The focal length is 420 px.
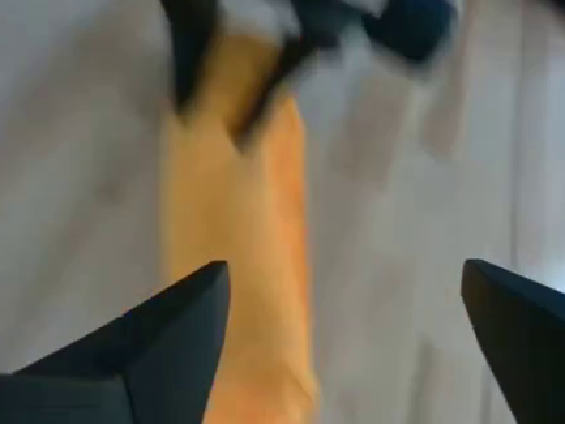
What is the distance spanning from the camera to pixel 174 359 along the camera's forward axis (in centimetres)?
7.2

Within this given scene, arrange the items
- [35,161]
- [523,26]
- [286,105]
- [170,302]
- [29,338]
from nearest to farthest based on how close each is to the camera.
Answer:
[170,302], [29,338], [35,161], [286,105], [523,26]

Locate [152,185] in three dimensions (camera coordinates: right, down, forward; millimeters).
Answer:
(-68, -14, 231)

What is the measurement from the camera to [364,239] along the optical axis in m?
0.251

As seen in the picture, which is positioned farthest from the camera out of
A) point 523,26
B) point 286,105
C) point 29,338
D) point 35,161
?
point 523,26

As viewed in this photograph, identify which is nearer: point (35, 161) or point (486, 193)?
point (35, 161)

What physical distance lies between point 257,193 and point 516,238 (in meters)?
0.185

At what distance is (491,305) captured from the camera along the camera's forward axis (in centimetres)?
9.0

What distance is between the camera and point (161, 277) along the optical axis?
21.3 centimetres

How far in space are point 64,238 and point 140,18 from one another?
0.150m

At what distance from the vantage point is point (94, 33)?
0.855ft

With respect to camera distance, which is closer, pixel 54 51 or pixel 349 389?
pixel 349 389

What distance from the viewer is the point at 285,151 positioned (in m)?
0.256

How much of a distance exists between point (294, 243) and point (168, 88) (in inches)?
4.70

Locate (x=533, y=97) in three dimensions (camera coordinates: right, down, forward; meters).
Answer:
(0.221, -0.101, 0.355)

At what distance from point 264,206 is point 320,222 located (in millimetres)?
37

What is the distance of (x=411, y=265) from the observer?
252mm

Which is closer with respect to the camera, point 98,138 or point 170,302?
point 170,302

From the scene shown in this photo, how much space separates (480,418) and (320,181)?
16.1cm

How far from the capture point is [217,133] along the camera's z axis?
0.242m

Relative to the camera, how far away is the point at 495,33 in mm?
379

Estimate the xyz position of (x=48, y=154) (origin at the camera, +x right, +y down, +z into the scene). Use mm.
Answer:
(-117, -29, 223)

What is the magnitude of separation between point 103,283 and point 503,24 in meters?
0.410
